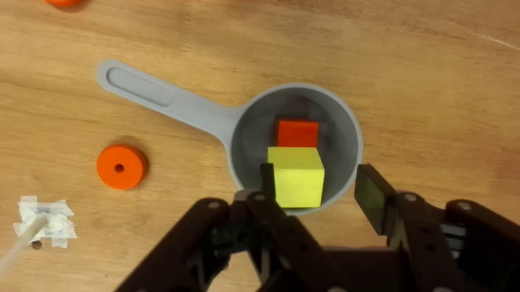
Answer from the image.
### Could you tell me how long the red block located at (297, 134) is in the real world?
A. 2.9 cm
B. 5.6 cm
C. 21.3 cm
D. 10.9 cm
A.

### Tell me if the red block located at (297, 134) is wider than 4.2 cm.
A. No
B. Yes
A.

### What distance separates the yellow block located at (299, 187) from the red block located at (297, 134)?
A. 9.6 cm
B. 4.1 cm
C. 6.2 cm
B.

